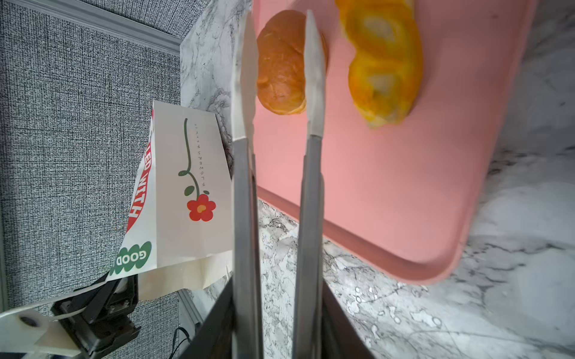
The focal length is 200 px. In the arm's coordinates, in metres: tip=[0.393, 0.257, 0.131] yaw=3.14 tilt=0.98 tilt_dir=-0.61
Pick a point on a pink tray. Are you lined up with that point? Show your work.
Pink tray: at (404, 175)
Spot straight below the gripper: (383, 238)
Offset right in the image ≈ 0.017 m
Offset up in the image ≈ 0.049 m
Image right, in the arm's axes = (cos(yaw), sin(yaw)) = (cos(3.14), sin(3.14)) = (-1.000, 0.002)
Image up, in the arm's axes = (-sin(yaw), cos(yaw)) = (-0.002, -1.000)
Move = offset right · image right + offset up · image up = 0.017 · (-1.000, 0.002) + 0.049 · (-0.002, -1.000) = (-0.017, -0.049) m
Goal = tip + move = (0.393, 0.257) + (-0.017, -0.049) = (0.376, 0.208) m
Distance to move = √((-0.017)² + (-0.049)²) = 0.052 m
Lined up (within 0.02 m)? 0.052 ≥ 0.02, so no
